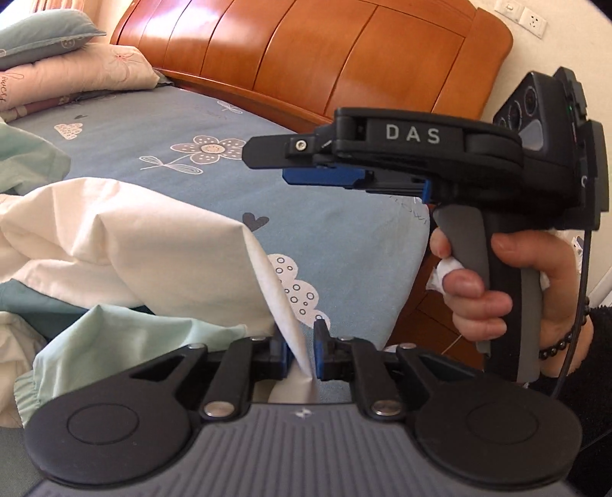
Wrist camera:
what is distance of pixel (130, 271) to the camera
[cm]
13.5 centimetres

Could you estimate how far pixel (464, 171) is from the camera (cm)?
10.0 centimetres

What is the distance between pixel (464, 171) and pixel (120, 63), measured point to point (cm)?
105.2 centimetres

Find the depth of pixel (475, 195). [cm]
12.0 centimetres

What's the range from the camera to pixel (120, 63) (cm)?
63.3 centimetres

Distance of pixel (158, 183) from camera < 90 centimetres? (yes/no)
Yes

